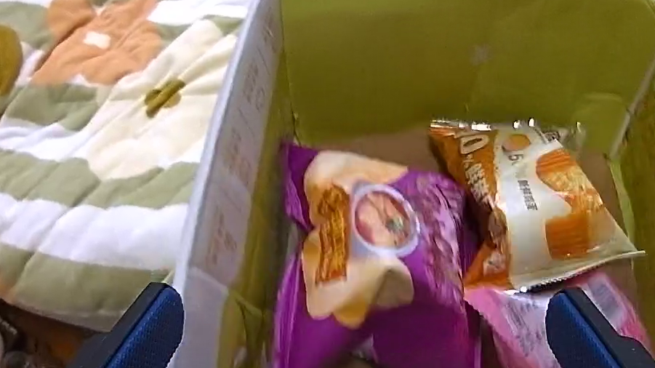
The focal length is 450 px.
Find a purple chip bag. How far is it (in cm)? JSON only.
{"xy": [372, 284], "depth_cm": 18.4}
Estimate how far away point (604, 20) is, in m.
0.246
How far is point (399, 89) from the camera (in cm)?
29.0
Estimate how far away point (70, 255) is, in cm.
46.1
